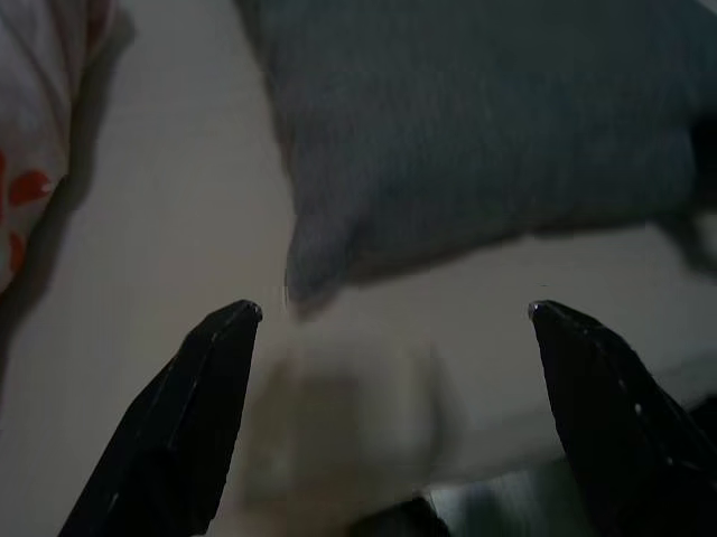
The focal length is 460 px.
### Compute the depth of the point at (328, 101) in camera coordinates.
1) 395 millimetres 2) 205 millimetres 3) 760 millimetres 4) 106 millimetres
2

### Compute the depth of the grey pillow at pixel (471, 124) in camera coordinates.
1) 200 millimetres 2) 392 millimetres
1

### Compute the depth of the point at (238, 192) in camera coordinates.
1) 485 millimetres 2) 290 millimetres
2

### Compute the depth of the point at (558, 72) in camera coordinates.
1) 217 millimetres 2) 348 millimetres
1

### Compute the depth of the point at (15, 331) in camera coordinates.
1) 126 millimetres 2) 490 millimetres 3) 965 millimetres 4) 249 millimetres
4

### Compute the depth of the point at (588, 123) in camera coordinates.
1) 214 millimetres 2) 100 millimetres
1

